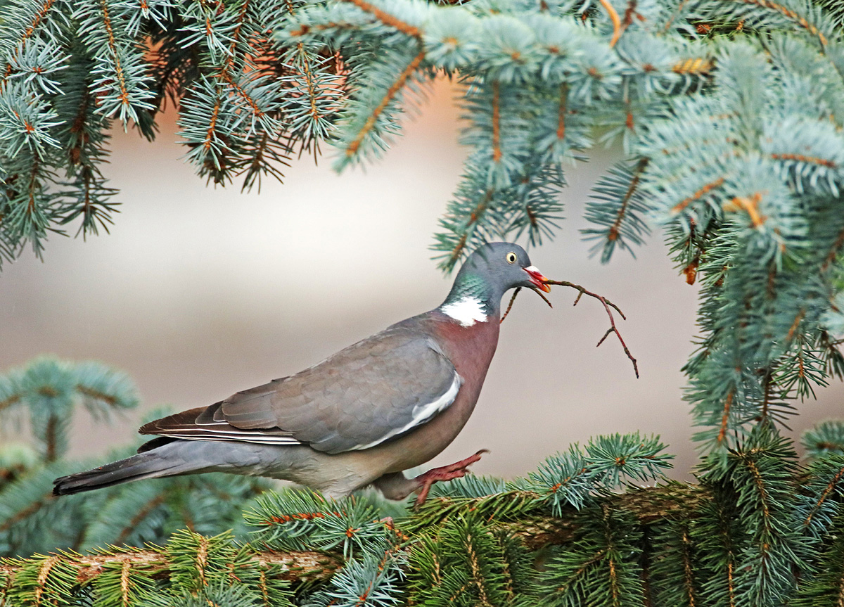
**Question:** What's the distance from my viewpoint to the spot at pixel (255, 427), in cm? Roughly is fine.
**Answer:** approximately 85 cm

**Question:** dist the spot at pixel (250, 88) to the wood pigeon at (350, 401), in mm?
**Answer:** approximately 242 mm

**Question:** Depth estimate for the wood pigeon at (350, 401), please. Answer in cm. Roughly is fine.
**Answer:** approximately 86 cm

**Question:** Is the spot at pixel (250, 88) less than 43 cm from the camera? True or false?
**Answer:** false

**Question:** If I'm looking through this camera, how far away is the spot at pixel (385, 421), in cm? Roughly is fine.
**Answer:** approximately 85 cm

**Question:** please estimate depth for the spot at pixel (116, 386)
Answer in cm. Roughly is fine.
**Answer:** approximately 98 cm

